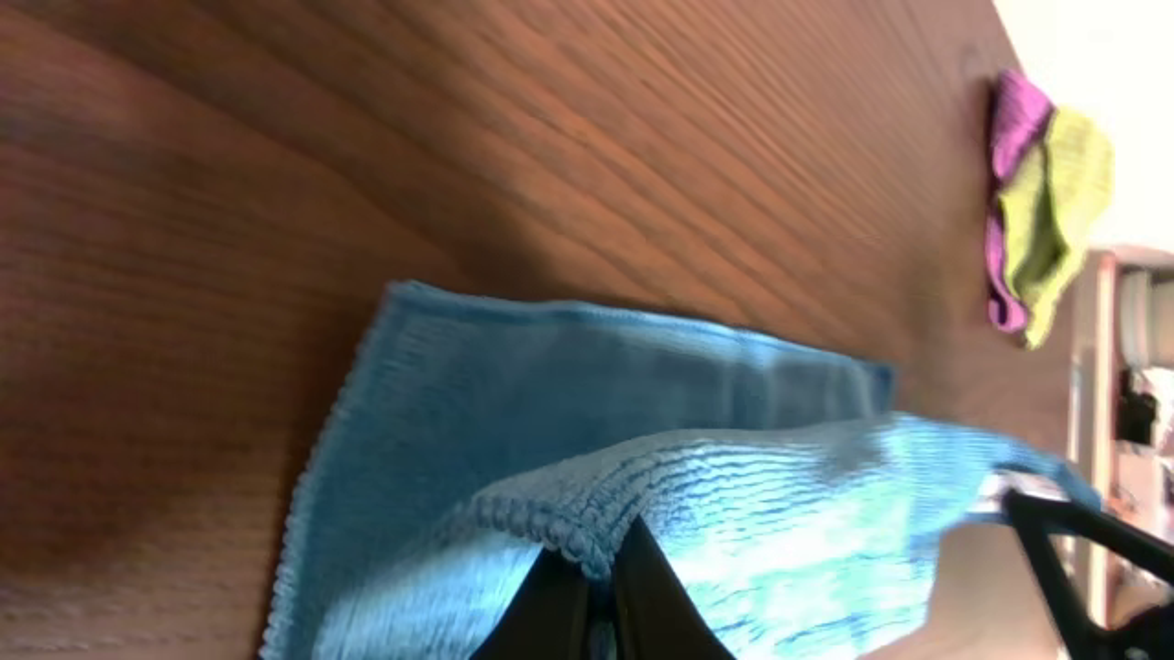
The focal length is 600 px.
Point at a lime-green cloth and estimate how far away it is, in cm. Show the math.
Pixel: (1053, 200)
Opposite edges: (1011, 293), (1088, 120)
Size in pixels = sqrt((1088 - 1011)^2 + (293 - 120)^2) = 189 px
Actual size ≈ 16.5 cm
Depth = focal length * actual size / size in pixels = 600 * 16.5 / 189 = 52.4 cm
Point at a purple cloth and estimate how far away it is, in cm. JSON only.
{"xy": [1024, 109], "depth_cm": 47.8}
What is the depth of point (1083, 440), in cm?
100.9
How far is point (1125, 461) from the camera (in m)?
1.066
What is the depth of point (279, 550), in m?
0.118
